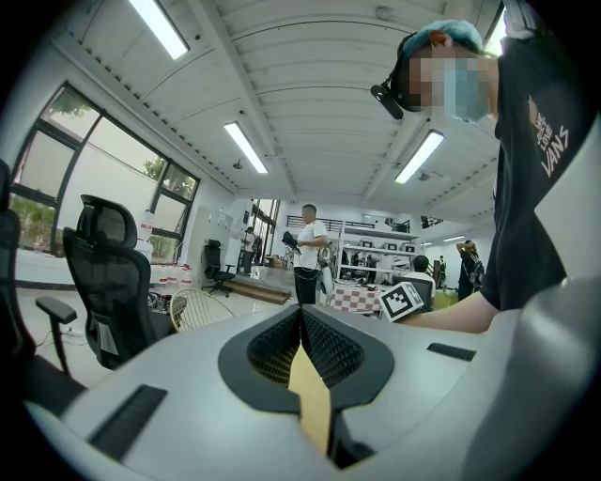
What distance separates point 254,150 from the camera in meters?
2.04

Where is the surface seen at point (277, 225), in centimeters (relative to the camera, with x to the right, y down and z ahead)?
(-119.5, -65.9, 667.0)

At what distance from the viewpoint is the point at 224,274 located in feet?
9.69

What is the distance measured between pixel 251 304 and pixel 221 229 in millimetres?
2061

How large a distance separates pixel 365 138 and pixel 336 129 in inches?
19.81

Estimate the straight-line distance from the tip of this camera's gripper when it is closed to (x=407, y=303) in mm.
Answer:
256

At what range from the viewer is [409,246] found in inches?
125.79

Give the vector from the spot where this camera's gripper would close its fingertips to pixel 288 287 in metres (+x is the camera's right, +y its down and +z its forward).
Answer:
(-0.387, 1.273, 3.655)

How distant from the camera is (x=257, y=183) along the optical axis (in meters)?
3.99

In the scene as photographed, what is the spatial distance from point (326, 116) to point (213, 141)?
221.3 centimetres

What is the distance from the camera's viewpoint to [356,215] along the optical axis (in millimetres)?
6037

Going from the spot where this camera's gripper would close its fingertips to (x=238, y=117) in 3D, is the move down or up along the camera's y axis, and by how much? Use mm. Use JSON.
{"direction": "up", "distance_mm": 1965}

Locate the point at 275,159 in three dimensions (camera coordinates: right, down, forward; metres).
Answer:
(-0.518, -1.551, 2.490)

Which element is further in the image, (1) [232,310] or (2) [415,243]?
(2) [415,243]

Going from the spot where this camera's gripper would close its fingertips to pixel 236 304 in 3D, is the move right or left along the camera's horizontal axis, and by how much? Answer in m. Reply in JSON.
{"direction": "left", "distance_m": 1.327}

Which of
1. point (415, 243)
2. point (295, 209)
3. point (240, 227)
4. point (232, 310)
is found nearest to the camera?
point (232, 310)

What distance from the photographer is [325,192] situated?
13.354 feet

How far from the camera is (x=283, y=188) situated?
4167mm

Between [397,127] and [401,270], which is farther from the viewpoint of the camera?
[401,270]

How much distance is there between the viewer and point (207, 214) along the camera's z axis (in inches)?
116.60

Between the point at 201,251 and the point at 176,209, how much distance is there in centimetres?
126.9

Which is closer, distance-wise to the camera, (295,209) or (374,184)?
(374,184)

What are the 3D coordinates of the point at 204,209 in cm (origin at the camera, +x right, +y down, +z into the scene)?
(-237.3, -72.0, 299.1)

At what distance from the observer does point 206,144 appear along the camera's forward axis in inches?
90.60

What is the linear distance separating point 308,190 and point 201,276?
365.6 cm

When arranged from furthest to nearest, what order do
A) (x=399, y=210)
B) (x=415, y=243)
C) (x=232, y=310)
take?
(x=399, y=210)
(x=415, y=243)
(x=232, y=310)

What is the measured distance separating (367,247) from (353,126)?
2.54 meters
